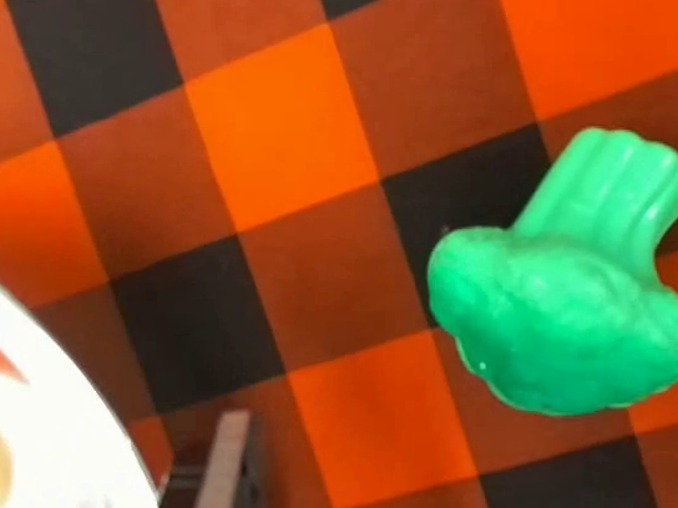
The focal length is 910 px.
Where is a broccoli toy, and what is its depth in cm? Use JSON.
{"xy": [576, 333], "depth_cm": 17.6}
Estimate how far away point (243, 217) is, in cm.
23.9
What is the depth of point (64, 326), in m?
0.258
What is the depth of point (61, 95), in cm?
24.4
